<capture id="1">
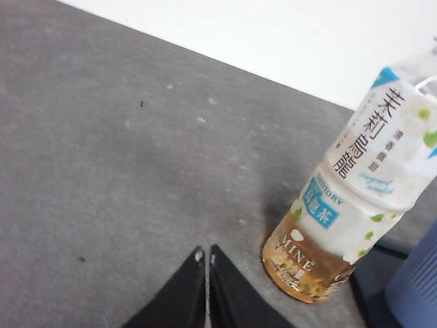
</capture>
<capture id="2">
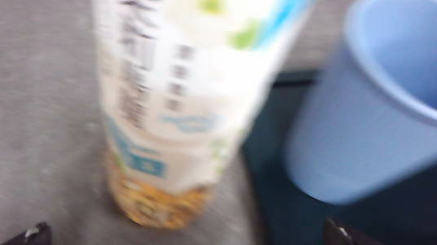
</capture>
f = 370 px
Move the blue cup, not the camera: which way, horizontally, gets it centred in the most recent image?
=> left
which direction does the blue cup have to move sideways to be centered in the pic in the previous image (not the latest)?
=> left
